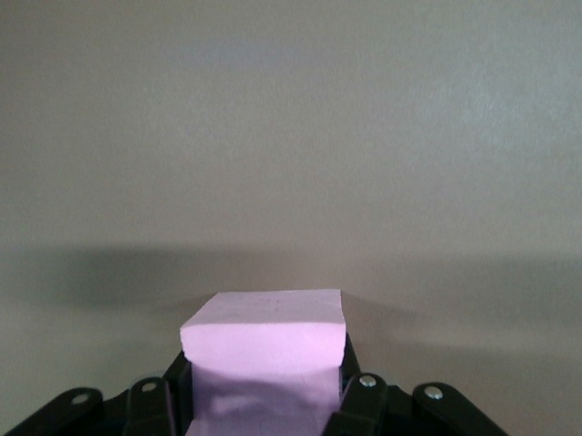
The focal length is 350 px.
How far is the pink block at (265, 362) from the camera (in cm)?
12.3
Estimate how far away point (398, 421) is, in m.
0.102
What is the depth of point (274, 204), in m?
0.183
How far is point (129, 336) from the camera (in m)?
0.200
